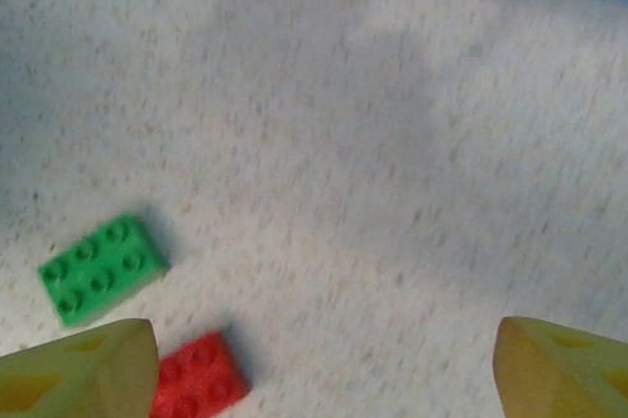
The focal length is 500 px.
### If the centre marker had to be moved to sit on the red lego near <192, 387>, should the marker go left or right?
Left.

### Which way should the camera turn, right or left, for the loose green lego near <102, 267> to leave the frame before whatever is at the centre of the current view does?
Right.

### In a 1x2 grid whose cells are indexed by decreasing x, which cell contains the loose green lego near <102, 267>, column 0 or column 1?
Column 1.

